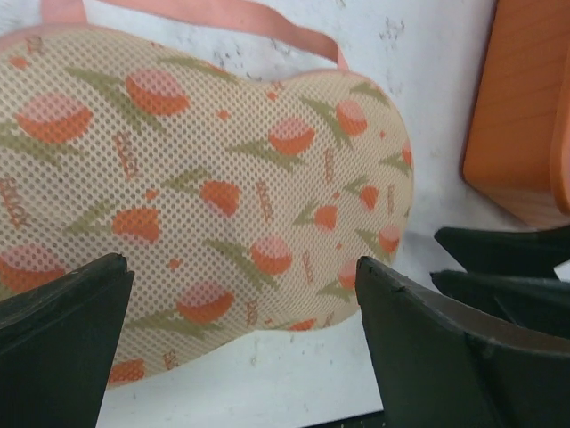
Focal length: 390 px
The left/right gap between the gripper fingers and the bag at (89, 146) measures 7 centimetres left.
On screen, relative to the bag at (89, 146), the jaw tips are lower.
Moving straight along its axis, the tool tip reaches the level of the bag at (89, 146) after 5 centimetres.
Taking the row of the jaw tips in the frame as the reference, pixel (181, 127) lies above it.
